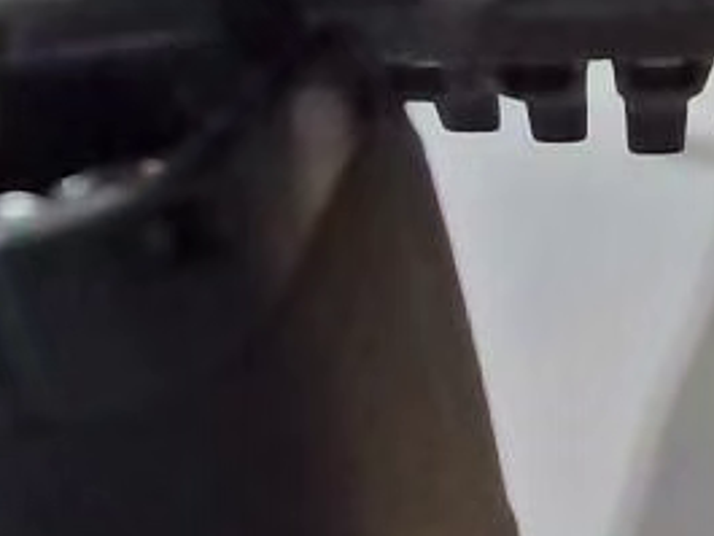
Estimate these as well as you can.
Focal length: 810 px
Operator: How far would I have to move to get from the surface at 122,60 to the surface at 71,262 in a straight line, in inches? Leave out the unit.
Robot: 0.9
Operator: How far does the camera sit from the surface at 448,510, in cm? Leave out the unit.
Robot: 7.2
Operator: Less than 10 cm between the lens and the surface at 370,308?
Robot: Yes.
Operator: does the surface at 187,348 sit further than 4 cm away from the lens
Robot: Yes.
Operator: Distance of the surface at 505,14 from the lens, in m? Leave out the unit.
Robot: 0.063
